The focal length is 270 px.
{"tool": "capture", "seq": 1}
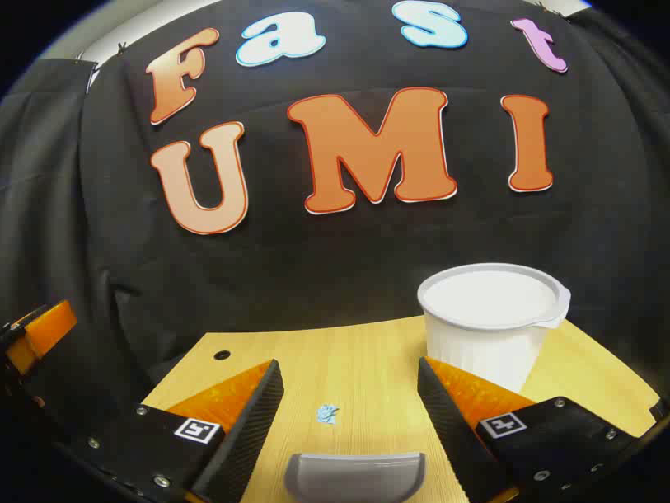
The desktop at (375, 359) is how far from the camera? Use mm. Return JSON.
{"estimate_mm": 588}

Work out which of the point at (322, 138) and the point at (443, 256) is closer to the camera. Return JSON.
{"estimate": "point at (322, 138)"}

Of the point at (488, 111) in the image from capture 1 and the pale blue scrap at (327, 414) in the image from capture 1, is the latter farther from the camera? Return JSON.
{"estimate": false}

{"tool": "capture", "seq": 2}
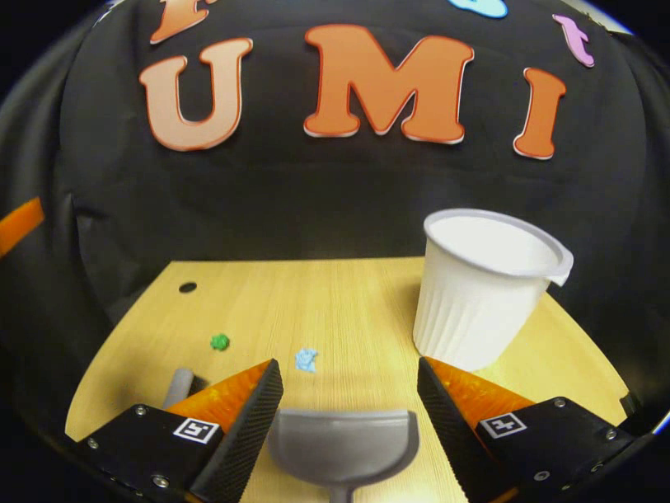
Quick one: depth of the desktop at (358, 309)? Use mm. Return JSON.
{"estimate_mm": 566}

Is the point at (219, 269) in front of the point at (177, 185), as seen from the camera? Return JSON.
{"estimate": false}

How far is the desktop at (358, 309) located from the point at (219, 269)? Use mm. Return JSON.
{"estimate_mm": 431}

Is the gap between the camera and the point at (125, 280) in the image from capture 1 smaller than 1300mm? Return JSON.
{"estimate": true}

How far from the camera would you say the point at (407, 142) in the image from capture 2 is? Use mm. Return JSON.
{"estimate_mm": 554}

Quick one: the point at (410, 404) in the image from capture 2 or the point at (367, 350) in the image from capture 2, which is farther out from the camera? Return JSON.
{"estimate": "point at (367, 350) in the image from capture 2"}

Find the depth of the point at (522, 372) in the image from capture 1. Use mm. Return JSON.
{"estimate_mm": 263}

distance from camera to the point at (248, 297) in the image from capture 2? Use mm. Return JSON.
{"estimate_mm": 605}

